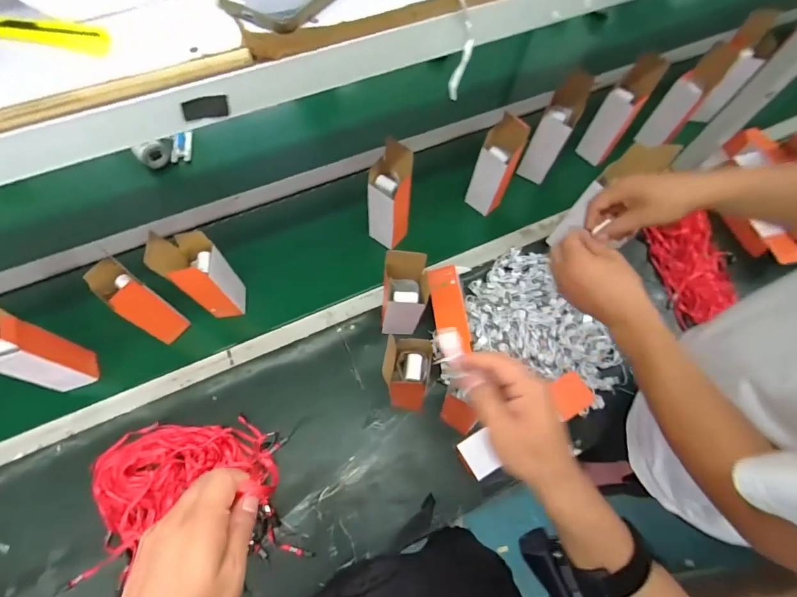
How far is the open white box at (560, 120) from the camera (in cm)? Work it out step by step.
Endpoints: (585, 71), (528, 180)
True size ≈ 27.1 cm
Size in pixels = √((585 − 528)² + (180 − 71)²) = 123 px
Focal length ≈ 400 px
Distance from the camera = focal length × true size / size in pixels = 400 × 27.1 / 123 = 88.1 cm
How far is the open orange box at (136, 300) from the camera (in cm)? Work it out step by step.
Endpoints: (91, 267), (177, 338)
True size ≈ 19.7 cm
Size in pixels = √((177 − 91)² + (338 − 267)²) = 112 px
Distance from the camera = focal length × true size / size in pixels = 400 × 19.7 / 112 = 70.4 cm
